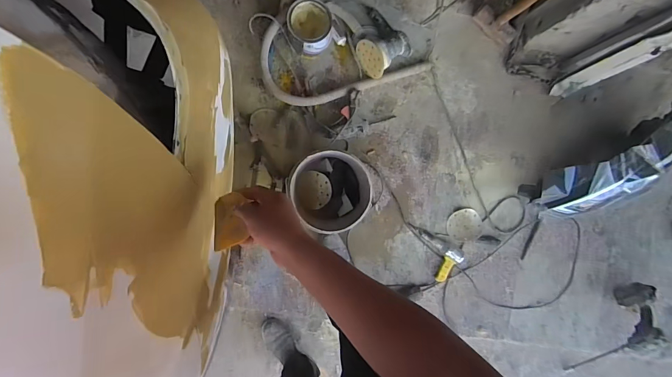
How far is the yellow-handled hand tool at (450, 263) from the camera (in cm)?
138.4
